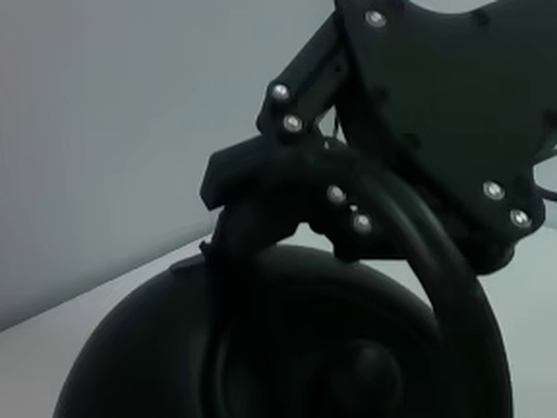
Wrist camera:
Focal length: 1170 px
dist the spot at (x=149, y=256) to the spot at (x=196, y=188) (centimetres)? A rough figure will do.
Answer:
About 6 cm.
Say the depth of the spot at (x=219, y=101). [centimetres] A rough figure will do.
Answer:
About 75 cm.
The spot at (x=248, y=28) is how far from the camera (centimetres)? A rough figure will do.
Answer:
About 76 cm.
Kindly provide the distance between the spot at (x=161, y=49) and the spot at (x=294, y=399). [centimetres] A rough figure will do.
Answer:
About 42 cm.
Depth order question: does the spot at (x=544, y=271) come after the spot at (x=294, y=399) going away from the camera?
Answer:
Yes.
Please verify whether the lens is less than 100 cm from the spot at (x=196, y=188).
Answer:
Yes.
